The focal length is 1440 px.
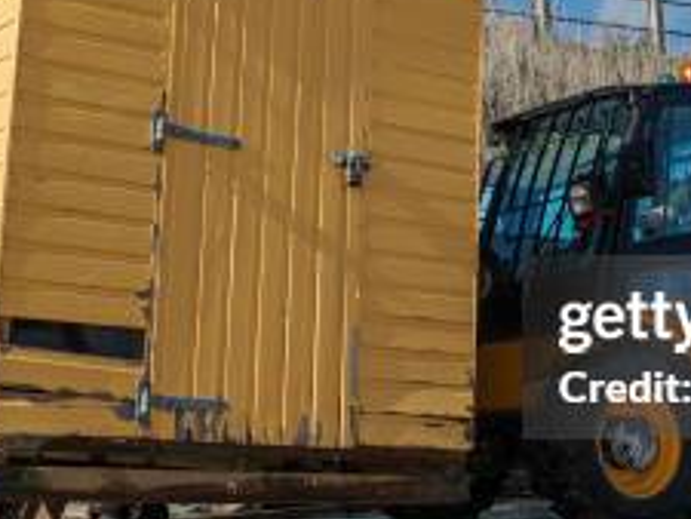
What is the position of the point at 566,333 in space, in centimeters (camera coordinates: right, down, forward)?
(103, 34, 675)

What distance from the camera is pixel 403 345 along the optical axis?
6.16 metres

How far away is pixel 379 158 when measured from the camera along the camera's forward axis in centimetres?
619

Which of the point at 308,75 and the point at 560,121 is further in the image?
the point at 560,121

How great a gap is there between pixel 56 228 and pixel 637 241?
2.89 metres

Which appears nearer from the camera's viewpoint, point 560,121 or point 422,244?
point 422,244

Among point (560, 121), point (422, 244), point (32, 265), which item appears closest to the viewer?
point (32, 265)

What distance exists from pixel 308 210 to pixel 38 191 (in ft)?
3.89

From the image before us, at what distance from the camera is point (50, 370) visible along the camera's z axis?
17.4ft

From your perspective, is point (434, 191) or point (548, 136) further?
point (548, 136)

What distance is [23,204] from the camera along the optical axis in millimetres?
5273

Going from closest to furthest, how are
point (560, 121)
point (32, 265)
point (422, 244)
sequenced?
1. point (32, 265)
2. point (422, 244)
3. point (560, 121)

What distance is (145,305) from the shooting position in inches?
218

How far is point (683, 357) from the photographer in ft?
22.2

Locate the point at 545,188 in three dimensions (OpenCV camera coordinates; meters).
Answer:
(1.03, -0.37, 7.45)

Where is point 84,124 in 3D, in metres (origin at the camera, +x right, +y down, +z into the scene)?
(-0.99, -0.51, 5.45)

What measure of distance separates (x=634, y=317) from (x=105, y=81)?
2.74 metres

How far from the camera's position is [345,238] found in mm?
6053

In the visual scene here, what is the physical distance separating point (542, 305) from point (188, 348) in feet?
6.47

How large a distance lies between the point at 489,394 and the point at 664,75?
15695mm

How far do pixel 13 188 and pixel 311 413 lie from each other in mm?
1532

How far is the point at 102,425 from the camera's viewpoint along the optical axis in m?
5.39

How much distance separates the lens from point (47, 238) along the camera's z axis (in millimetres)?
5319
